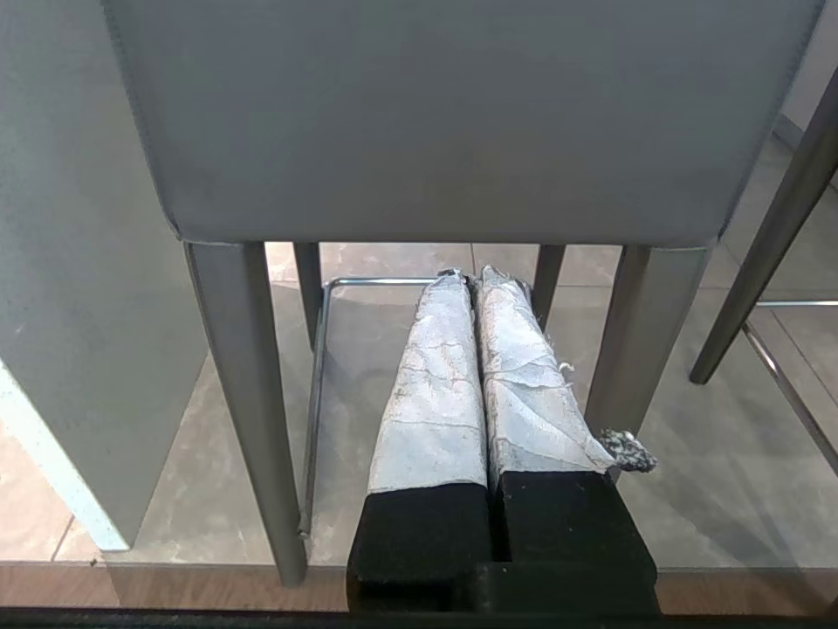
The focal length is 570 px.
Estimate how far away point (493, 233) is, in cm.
36.8
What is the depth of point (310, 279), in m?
0.895
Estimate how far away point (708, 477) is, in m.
0.846
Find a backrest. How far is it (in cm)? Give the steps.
Pixel: (497, 120)
Edge pixels: (138, 123), (772, 123)
Size in pixels = 772 - 138 = 634 px
True size ≈ 35.8 cm
Depth = focal length * true size / size in pixels = 570 * 35.8 / 634 = 32.2 cm
